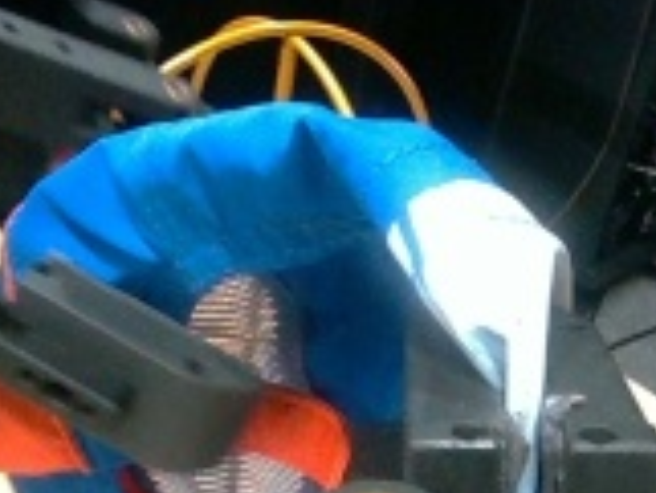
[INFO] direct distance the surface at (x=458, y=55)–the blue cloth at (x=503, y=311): 1.624m
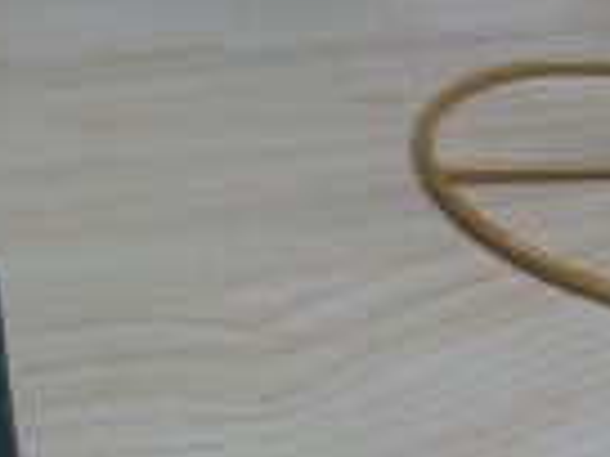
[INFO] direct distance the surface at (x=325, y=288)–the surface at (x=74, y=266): 0.063m
